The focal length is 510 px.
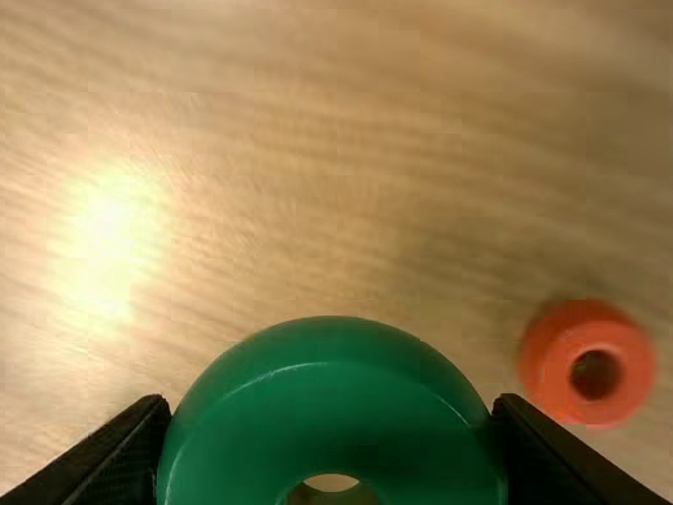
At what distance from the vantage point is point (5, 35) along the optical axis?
0.540 feet

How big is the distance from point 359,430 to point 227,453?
0.020 meters

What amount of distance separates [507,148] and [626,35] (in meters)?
0.053

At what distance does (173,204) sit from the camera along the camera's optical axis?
0.174m

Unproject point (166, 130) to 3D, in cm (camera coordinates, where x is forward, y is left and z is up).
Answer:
(17.0, 5.8, 4.2)

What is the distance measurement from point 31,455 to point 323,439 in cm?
17.1

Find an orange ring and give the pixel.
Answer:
(558, 361)

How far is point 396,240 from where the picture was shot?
17.6 centimetres

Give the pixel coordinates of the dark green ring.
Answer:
(333,381)

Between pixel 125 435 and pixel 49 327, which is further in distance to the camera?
pixel 49 327

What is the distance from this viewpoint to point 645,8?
163 mm

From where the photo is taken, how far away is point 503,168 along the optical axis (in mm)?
171

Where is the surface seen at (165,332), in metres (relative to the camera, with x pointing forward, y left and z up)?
(0.182, 0.062, -0.029)

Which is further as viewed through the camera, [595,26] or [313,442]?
[595,26]

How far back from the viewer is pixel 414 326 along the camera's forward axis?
181mm

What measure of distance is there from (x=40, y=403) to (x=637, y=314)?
0.725 feet

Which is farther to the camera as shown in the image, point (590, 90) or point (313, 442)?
point (590, 90)

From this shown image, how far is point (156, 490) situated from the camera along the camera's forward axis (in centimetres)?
7.8

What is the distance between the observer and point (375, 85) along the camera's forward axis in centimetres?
16.7
